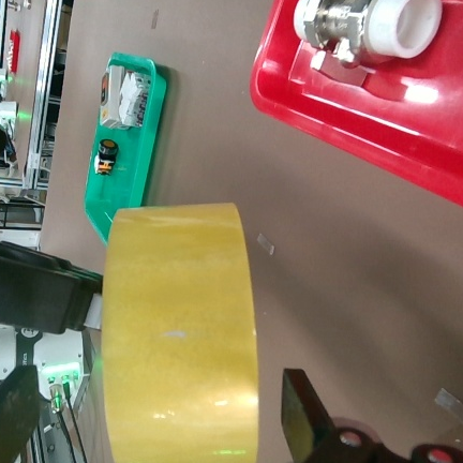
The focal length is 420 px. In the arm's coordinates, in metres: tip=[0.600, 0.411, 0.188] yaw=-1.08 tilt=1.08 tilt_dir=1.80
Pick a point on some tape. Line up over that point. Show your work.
Tape: at (178, 331)
Spot straight below the gripper: (441, 336)
Gap right in the picture ≈ 0.018 m (measured in the arm's xy plane; from this camera angle, the point appears left of the landing spot)
Gap up in the picture ≈ 0.020 m
Picture right, in the arm's axes = (cos(yaw), sin(yaw)) = (cos(-1.08), sin(-1.08)) = (0.471, -0.882)
Picture up, in the arm's axes = (-sin(yaw), cos(yaw)) = (0.882, 0.471)
Move = gap right * picture right + gap up * picture up = 0.018 * (0.471, -0.882) + 0.020 * (0.882, 0.471) = (0.026, -0.006) m
Goal = tip + move = (0.600, 0.411) + (0.026, -0.006) = (0.626, 0.405) m
Distance to move = sqrt(0.026^2 + (-0.006)^2) = 0.027 m
Lined up before moving (within 0.02 m)? 0.027 >= 0.02, so no
